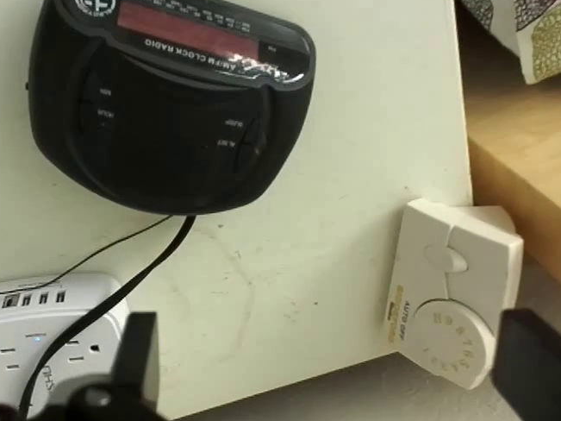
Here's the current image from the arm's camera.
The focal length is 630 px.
Which is nearer to us in this shot, the outlet block located at x=4, y=330 or the alarm clock located at x=172, y=97?
The alarm clock is closer to the camera.
Would you say point x=282, y=59 is behind the white dial box located at x=454, y=297, depth-wise, from the camera's view? Return a boolean.
false
What's the range from the camera to point x=79, y=19?
Approximately 28 cm.
I need the actual distance from the alarm clock located at x=172, y=97 to the white dial box located at x=454, y=297, not the on-screen one.
My estimate is 21 cm.
How distant is point x=465, y=56 from the outlet block located at x=4, y=330?
roughly 41 cm
